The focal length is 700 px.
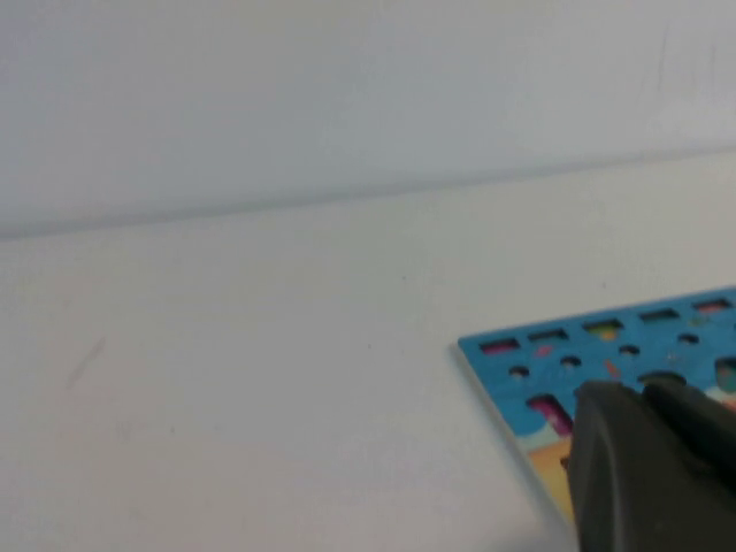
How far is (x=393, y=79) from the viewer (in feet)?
2.26

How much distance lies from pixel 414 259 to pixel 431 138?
0.18m

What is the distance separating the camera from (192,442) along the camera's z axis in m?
0.40

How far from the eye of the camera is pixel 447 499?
34.0 cm

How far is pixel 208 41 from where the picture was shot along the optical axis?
632 mm

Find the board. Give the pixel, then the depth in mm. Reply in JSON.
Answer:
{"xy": [541, 349], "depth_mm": 449}

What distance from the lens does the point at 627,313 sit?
479 millimetres

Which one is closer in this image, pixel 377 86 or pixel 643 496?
pixel 643 496

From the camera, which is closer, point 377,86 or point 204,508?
point 204,508

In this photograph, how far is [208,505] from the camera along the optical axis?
35.3 centimetres

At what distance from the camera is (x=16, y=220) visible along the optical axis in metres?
0.67

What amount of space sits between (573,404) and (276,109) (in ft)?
1.38

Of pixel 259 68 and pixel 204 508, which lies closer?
pixel 204 508

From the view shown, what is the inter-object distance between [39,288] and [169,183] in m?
0.16

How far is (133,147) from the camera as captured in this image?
2.169 feet

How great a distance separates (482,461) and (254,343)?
7.91 inches

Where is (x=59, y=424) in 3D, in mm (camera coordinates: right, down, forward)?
(-186, 85, 421)

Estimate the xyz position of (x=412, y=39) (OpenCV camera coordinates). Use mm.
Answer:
(40, -233, 674)
